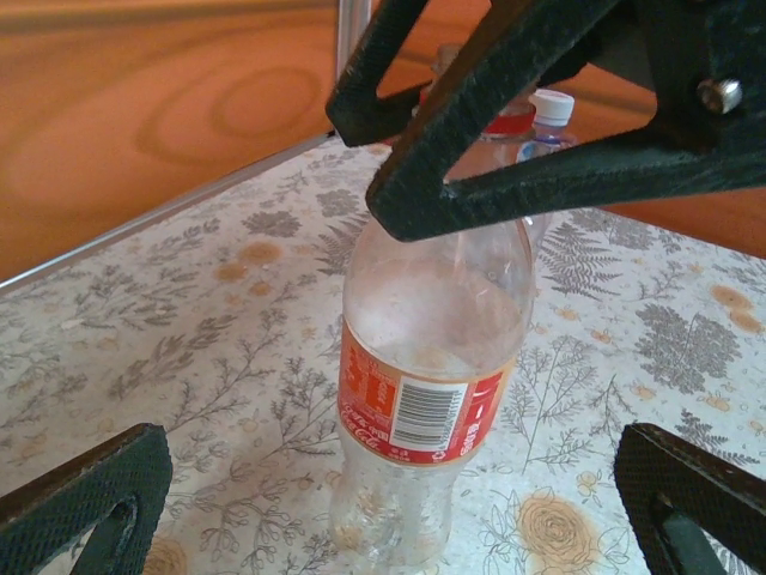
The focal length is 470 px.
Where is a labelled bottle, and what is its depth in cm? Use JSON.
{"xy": [437, 308], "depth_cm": 13.0}
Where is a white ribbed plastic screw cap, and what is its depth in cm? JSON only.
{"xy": [554, 107], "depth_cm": 32.7}
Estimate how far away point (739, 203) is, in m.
0.59
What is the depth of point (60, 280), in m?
0.40
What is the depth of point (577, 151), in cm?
9.5
